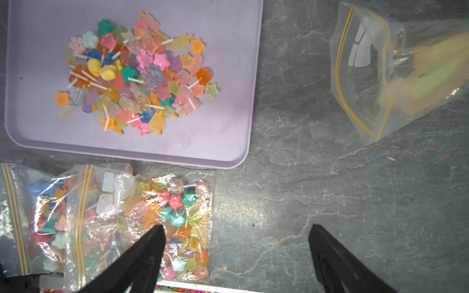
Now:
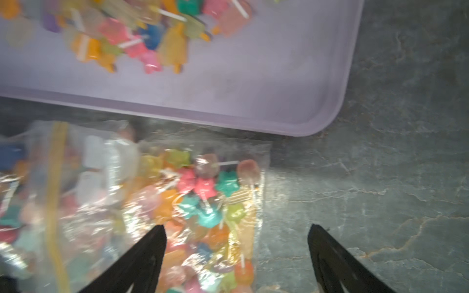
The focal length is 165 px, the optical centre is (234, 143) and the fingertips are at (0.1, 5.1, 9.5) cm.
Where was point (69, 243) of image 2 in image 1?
[89, 240]
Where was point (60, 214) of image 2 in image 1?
[85, 221]
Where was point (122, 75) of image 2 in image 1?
[127, 136]
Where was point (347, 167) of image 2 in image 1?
[260, 185]
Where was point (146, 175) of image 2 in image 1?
[139, 194]
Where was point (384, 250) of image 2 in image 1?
[289, 237]
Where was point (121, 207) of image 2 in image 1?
[124, 215]
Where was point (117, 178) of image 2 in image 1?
[122, 197]
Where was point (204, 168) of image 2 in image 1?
[175, 189]
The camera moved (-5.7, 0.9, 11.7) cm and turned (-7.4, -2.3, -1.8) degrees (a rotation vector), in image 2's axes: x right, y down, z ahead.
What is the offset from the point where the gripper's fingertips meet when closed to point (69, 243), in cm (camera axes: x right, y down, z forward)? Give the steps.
In image 1: (89, 240)
Lens distortion: small
Without the rotation = (89, 240) rotated by (7.4, 2.3, 1.8) degrees = (106, 207)
Shift in x = 106 - 69 = 37 px
Pixels from centre = 106 - 234 = -128 px
Depth = (focal length × move right - pixels from centre × move ahead) / shift = (165 × (-5.7) - (-128) × 11.7) / 37 = (-940.5 - (-1497.6)) / 37 = 557.1 / 37 = 15.1 cm
Right of the camera ≈ -15.2 cm
Down from the camera ≈ 8.6 cm
Offset = (right, down, depth) - fingertips = (-15.2, 8.6, 15.1) - (0.1, 5.1, 9.5) = (-15.3, 3.5, 5.6) cm
Between the fingers? no
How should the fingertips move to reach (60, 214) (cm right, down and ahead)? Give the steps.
In image 1: (85, 221)
Lens distortion: small
Without the rotation = (85, 221) rotated by (7.4, 2.3, 1.8) degrees = (101, 190)
Shift in x = 101 - 60 = 41 px
Pixels from centre = 101 - 234 = -133 px
Depth = (focal length × move right - pixels from centre × move ahead) / shift = (165 × (-5.7) - (-133) × 11.7) / 41 = (-940.5 - (-1556.1)) / 41 = 615.6 / 41 = 15.0 cm
Right of the camera ≈ -16.0 cm
Down from the camera ≈ 6.1 cm
Offset = (right, down, depth) - fingertips = (-16.0, 6.1, 15.0) - (0.1, 5.1, 9.5) = (-16.1, 1.0, 5.5) cm
Between the fingers? no
